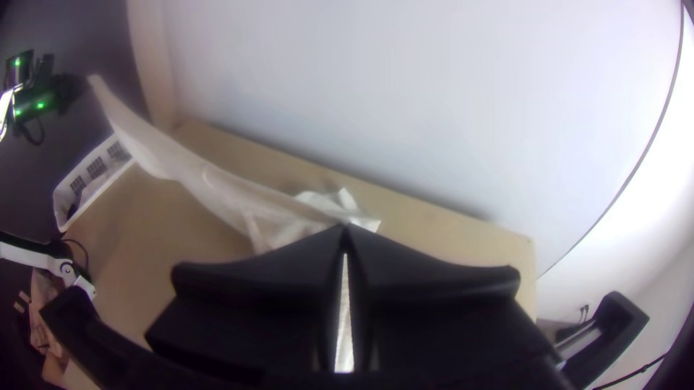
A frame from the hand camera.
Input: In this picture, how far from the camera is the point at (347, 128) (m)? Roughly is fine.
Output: 0.70 meters.
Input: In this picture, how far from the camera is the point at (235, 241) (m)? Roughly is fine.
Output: 0.47 meters.
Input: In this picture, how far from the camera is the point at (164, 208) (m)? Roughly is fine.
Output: 0.51 meters.
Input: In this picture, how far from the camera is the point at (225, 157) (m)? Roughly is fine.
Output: 0.67 meters.
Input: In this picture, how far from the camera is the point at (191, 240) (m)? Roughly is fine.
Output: 0.45 meters.
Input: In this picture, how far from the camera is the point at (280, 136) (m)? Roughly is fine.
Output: 0.83 meters.
